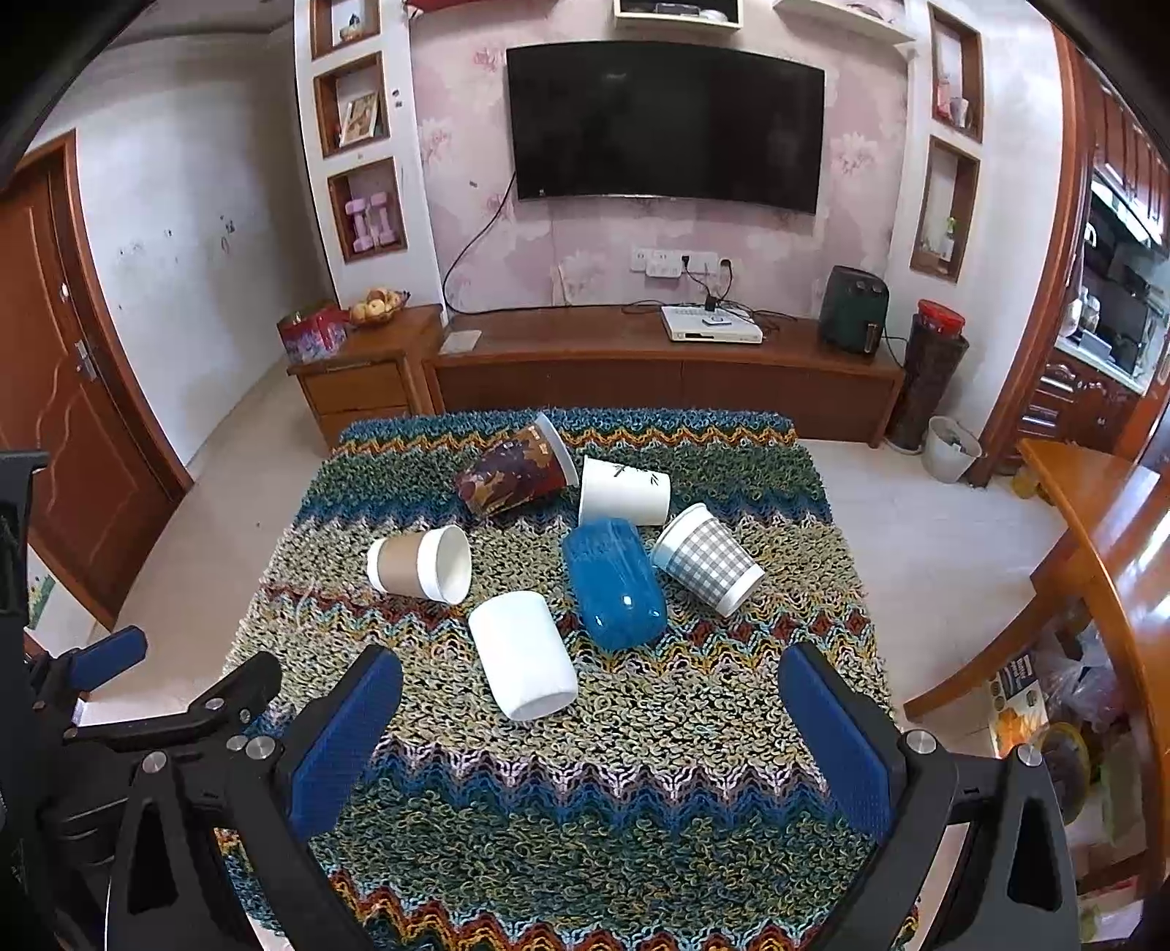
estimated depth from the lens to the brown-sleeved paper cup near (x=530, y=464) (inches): 17.6
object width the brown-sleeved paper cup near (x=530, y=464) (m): 0.069
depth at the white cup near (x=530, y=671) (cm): 31.1
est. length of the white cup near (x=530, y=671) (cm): 10.0
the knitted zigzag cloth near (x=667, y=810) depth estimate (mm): 279
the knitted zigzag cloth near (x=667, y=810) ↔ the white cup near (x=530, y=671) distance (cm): 14.8
